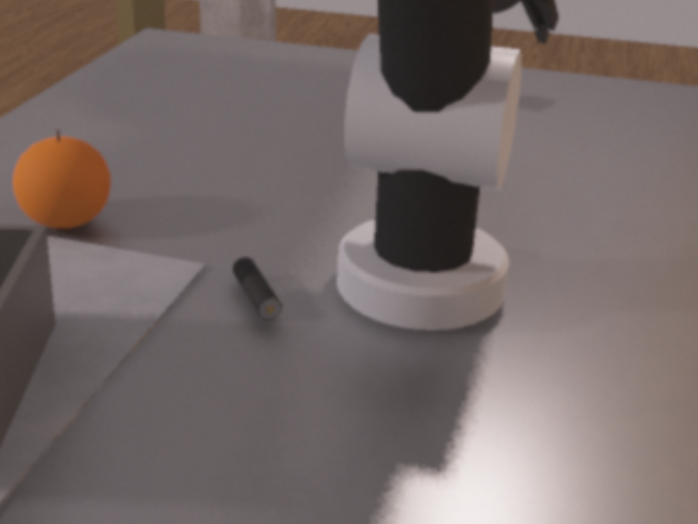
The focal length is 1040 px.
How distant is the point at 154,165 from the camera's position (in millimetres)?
982

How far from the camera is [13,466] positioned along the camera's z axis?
587mm

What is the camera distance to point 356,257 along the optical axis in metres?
0.760

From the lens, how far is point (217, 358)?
699 millimetres

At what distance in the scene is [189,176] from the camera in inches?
37.88

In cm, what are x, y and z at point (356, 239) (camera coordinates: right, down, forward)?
(0.5, -1.7, 78.6)

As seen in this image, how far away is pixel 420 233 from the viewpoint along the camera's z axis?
2.398 ft

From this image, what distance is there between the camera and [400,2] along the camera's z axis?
622mm

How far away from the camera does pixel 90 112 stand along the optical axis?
3.615 feet

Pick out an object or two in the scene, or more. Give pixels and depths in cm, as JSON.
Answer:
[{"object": "battery", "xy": [257, 288], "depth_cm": 74.9}]
